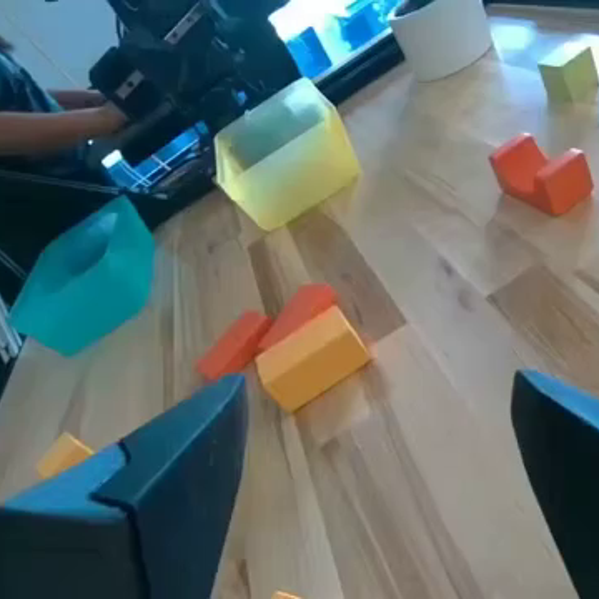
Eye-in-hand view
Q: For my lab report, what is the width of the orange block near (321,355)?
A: The physical width of the orange block near (321,355) comes out to 1.6 inches.
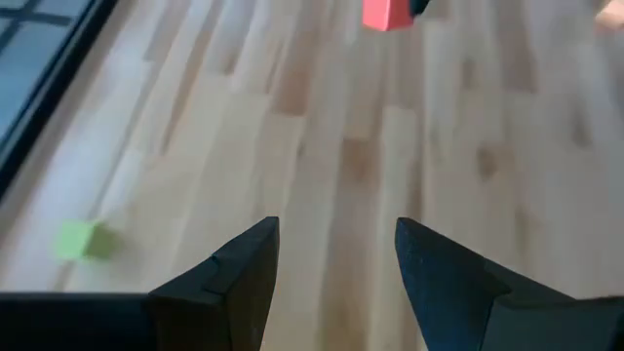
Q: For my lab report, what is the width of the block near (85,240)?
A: The physical width of the block near (85,240) comes out to 1.2 inches.
